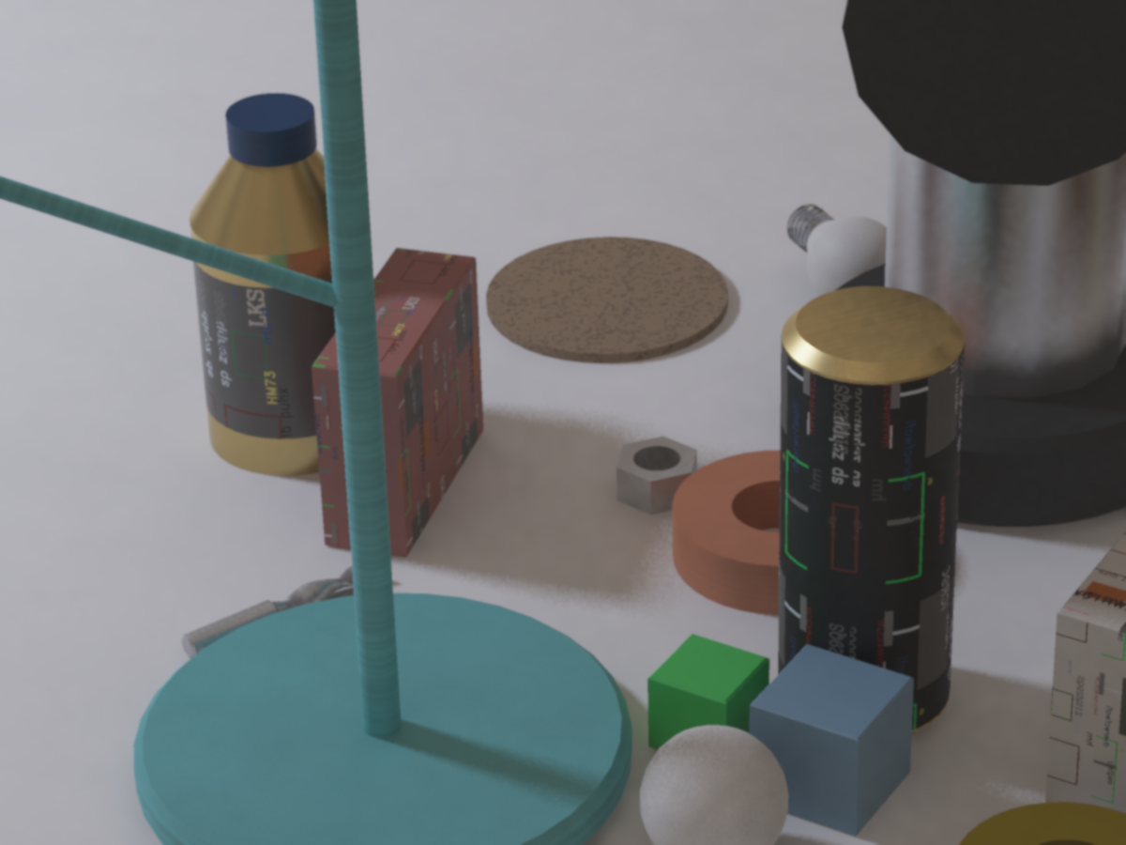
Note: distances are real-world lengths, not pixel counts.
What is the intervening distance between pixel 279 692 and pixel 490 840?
0.329 ft

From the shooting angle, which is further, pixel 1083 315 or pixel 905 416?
pixel 1083 315

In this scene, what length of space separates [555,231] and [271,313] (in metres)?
0.210

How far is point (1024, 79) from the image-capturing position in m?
1.050

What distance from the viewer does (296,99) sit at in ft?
3.722

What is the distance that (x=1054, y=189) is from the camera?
109.0 cm

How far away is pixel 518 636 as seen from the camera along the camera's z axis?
1054mm

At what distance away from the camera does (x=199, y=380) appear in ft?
4.012

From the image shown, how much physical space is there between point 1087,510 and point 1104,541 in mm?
12

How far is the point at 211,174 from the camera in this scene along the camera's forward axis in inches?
53.76

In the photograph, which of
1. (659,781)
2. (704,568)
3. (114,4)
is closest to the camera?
(659,781)

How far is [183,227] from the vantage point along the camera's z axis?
4.351 feet

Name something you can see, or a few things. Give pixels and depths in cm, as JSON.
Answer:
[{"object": "nut", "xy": [653, 473], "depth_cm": 113.5}, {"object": "box", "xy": [412, 392], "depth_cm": 110.1}]

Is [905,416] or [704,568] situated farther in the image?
[704,568]

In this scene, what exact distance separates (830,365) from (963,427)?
0.167m

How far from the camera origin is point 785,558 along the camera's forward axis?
39.62 inches

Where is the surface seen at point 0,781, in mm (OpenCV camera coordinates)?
(-171, 109, 1019)

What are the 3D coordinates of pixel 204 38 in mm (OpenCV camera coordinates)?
(-158, -169, 1479)
